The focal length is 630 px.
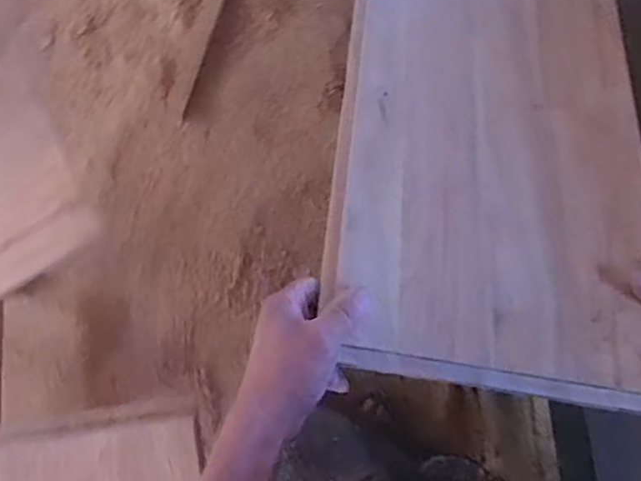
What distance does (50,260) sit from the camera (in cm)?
85.8

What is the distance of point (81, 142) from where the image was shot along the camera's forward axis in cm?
150.2

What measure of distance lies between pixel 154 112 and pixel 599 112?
1135mm

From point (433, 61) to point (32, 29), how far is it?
52.97 inches

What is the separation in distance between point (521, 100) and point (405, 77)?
4.55 inches

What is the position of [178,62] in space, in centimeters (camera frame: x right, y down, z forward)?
(-35.8, -45.0, 152.5)

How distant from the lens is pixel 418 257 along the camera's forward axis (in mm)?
545

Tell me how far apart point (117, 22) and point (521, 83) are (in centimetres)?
126.9

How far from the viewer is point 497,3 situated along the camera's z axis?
675 mm

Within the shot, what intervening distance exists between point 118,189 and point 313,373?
1.162m

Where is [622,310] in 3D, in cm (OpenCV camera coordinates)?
(24.2, 5.3, 53.4)

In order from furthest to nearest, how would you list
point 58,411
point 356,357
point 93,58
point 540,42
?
point 93,58
point 58,411
point 540,42
point 356,357

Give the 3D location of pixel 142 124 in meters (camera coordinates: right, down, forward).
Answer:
(-0.441, -0.289, 1.514)

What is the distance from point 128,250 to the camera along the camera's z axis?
4.868ft

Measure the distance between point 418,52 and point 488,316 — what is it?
0.275m

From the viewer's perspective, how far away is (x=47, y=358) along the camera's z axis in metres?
1.418

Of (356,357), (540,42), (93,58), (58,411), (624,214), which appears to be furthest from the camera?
(93,58)

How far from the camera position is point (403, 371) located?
0.509 metres

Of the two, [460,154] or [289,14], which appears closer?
[460,154]

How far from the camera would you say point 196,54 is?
1529mm

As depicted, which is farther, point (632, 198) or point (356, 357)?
point (632, 198)

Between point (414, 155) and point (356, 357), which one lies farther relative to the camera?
point (414, 155)

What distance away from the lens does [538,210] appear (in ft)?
1.897
